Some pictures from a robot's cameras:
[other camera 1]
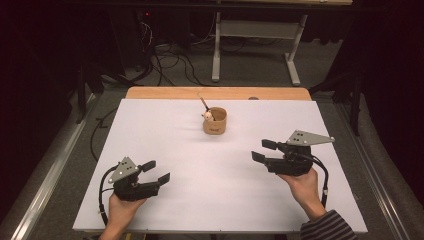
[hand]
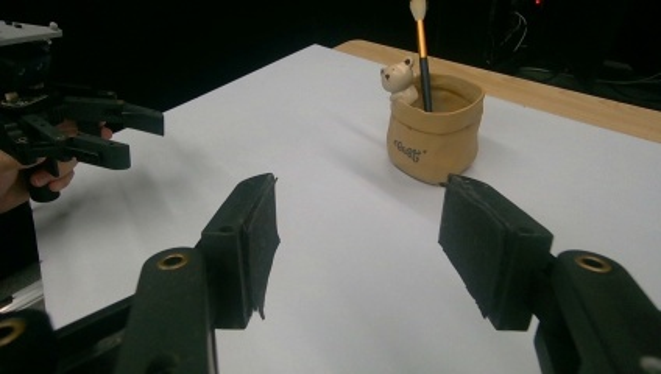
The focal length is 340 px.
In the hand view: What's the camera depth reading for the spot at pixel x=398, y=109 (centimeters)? 29.3
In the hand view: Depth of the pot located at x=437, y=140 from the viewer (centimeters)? 28.1
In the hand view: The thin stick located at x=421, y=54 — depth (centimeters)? 30.1
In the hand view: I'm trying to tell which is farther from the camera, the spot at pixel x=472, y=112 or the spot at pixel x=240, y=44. spot at pixel x=240, y=44
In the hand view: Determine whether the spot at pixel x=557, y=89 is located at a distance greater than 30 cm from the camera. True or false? true
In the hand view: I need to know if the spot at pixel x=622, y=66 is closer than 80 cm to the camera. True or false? false
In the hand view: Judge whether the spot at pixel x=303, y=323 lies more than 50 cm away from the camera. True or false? false
